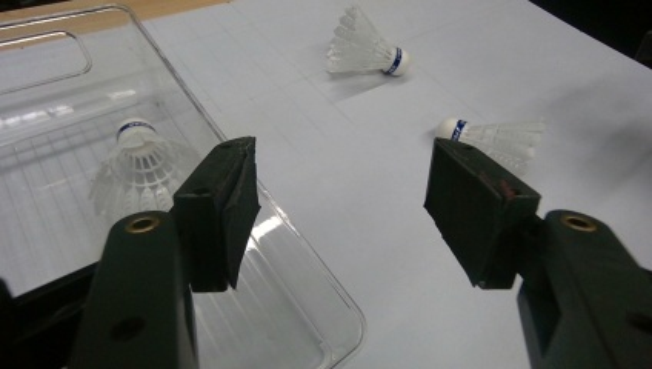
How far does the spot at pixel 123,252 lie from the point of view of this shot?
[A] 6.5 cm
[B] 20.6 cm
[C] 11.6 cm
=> [A] 6.5 cm
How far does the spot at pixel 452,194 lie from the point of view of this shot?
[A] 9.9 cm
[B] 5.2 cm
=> [A] 9.9 cm
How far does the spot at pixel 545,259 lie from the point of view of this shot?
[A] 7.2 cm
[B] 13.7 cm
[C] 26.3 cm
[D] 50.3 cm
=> [A] 7.2 cm
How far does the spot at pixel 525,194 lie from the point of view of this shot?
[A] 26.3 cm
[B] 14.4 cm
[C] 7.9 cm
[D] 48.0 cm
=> [C] 7.9 cm
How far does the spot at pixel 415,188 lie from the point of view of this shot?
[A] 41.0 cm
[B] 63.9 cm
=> [A] 41.0 cm
